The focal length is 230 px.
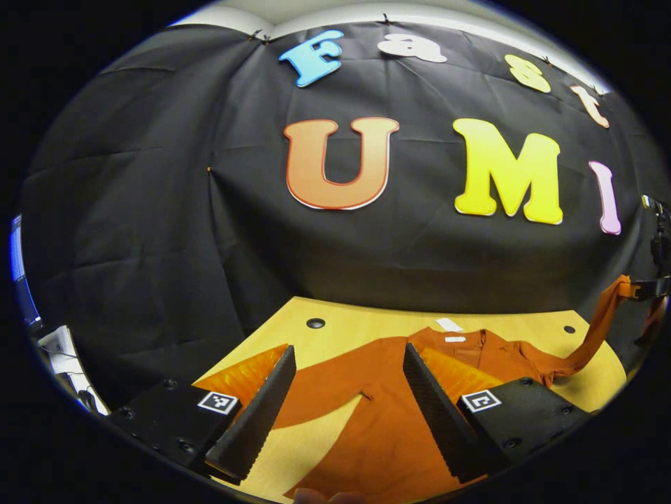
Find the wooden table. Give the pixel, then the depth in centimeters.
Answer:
(354,325), 58.1 centimeters

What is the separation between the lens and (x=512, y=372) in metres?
0.301

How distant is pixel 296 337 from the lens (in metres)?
0.523

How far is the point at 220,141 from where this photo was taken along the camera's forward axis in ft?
1.951

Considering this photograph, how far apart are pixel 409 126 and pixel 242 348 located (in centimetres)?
75.4

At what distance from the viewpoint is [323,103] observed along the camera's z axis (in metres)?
0.518

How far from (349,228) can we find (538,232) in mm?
525

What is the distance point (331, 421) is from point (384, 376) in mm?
153

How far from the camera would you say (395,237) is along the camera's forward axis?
54.3 centimetres

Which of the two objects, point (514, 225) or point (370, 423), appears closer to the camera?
point (370, 423)

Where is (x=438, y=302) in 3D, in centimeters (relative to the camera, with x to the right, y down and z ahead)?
(30.0, 16.6, 58.9)

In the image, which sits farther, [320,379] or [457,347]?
[457,347]

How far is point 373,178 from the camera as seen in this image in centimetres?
52.7

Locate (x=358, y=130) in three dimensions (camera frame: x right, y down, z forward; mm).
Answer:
(54, -366, 512)

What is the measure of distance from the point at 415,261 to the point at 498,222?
0.822 feet

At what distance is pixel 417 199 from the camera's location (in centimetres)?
50.5

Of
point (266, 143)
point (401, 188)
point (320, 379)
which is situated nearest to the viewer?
point (320, 379)

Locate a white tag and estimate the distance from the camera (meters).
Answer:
(449, 324), 0.546 meters

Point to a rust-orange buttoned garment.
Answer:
(375, 427)

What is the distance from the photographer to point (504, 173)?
411 mm
